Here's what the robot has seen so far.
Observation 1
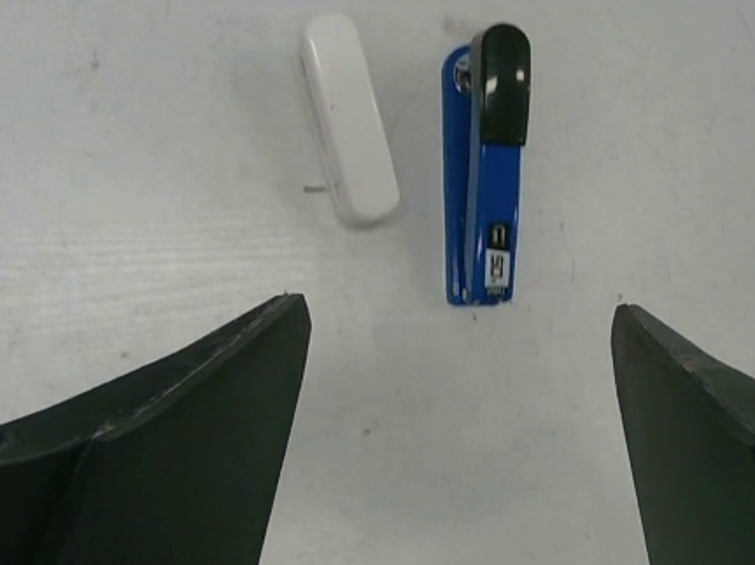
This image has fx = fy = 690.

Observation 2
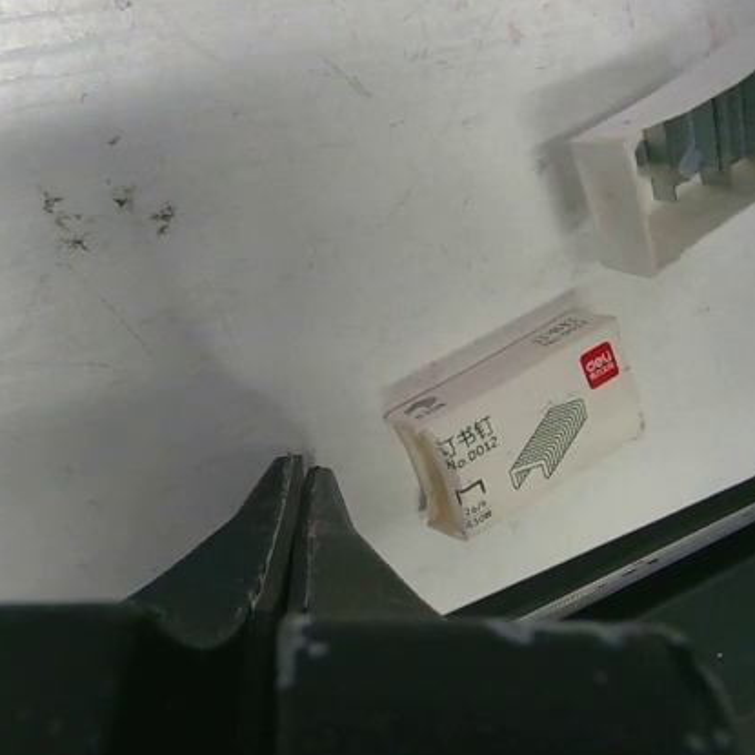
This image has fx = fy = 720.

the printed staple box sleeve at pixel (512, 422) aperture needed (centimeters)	3
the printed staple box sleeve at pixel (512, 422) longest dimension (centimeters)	5
